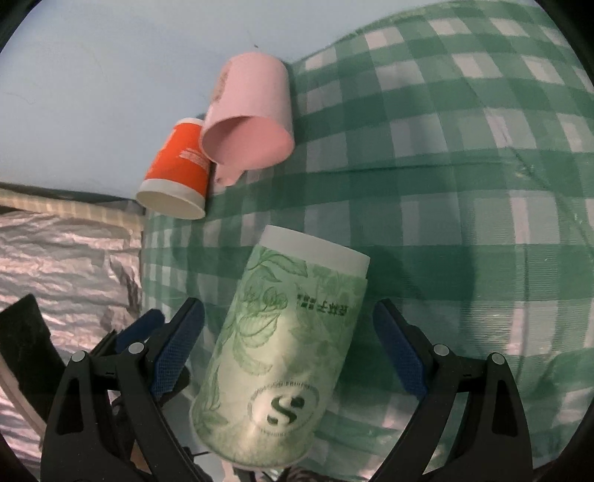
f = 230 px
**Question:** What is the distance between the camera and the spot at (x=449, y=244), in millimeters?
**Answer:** 102 millimeters

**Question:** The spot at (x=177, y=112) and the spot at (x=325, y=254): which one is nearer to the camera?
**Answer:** The spot at (x=325, y=254)

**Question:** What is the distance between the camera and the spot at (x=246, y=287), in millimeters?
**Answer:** 101 millimeters

